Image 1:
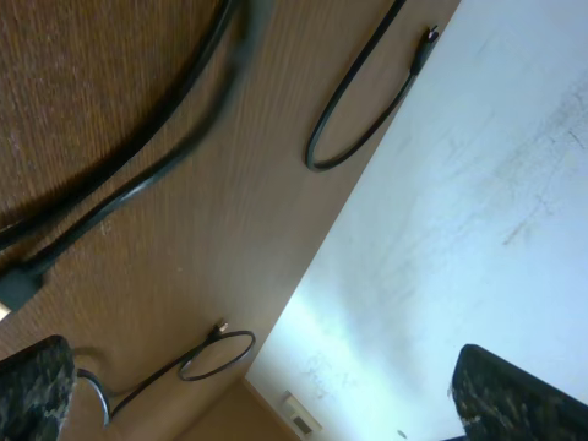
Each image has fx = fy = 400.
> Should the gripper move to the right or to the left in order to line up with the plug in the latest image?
left
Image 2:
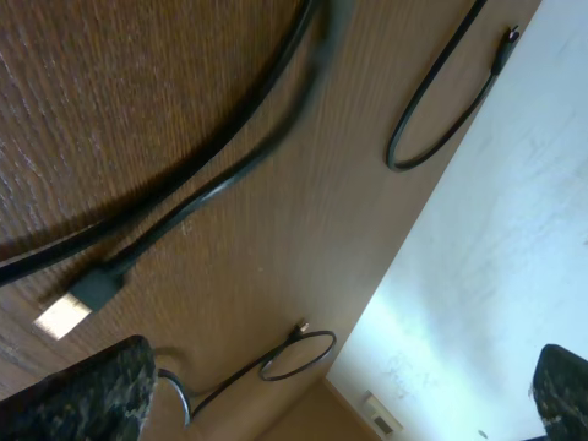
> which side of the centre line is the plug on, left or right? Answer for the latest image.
left
